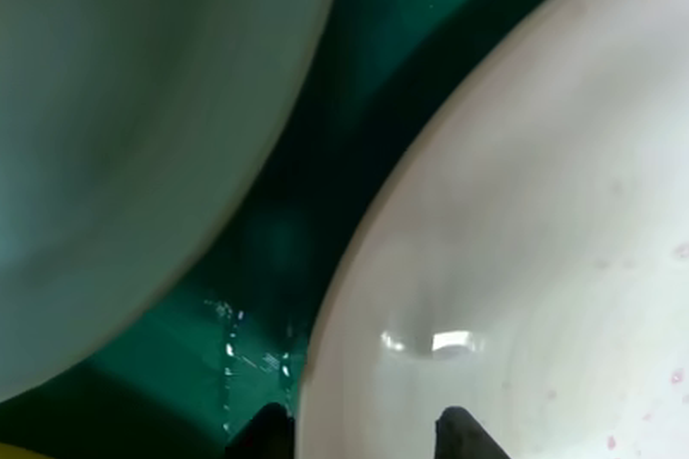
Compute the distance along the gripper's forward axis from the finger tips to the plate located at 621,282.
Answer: ~0.8 in.
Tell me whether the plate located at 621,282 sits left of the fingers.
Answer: No.
